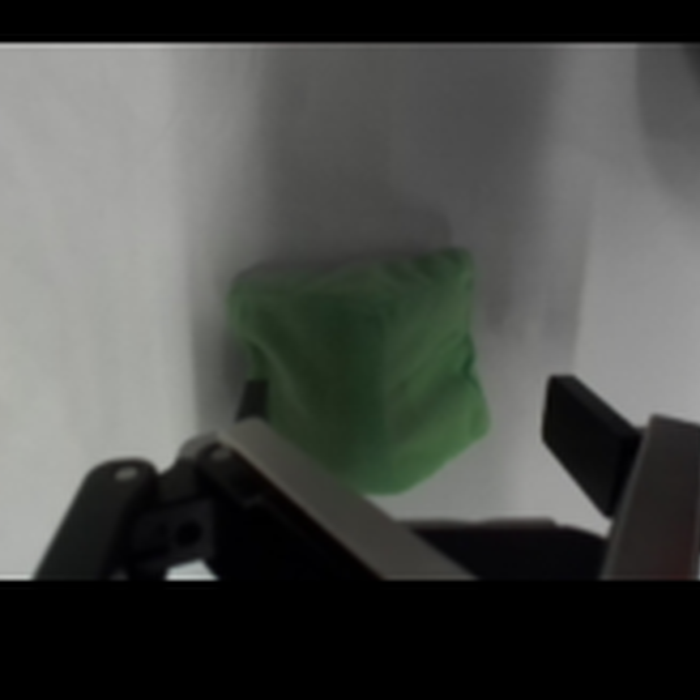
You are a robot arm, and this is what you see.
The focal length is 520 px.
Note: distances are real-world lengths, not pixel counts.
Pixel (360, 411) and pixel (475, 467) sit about 8.5 centimetres from each other.
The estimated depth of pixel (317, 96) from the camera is 18.4 centimetres.
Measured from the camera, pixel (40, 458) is 21.4 centimetres away.
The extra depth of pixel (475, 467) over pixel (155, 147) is 5.8 centimetres.
